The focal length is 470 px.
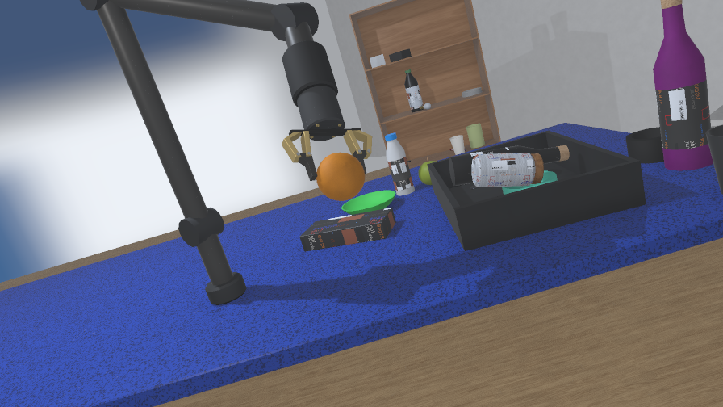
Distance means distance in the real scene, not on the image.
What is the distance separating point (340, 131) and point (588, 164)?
532 millimetres

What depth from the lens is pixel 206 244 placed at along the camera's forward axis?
855 mm

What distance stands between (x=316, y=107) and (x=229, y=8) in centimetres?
23.8

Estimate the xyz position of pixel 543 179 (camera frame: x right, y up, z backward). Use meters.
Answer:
(0.353, 0.046, -0.913)

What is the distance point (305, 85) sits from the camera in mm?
669

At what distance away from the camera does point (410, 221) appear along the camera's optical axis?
3.340ft

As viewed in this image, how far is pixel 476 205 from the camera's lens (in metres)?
0.770

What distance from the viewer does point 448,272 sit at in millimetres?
734

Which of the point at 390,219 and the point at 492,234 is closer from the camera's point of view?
the point at 492,234

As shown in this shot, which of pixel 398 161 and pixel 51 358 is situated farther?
pixel 398 161

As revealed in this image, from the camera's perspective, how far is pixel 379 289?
0.747m

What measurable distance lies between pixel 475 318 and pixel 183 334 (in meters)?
1.405

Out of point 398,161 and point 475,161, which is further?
point 398,161

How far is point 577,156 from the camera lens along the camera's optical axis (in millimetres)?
965

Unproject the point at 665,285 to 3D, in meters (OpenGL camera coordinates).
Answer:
(1.154, -0.311, -1.789)

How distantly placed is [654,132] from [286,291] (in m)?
0.823

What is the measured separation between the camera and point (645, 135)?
3.272 ft
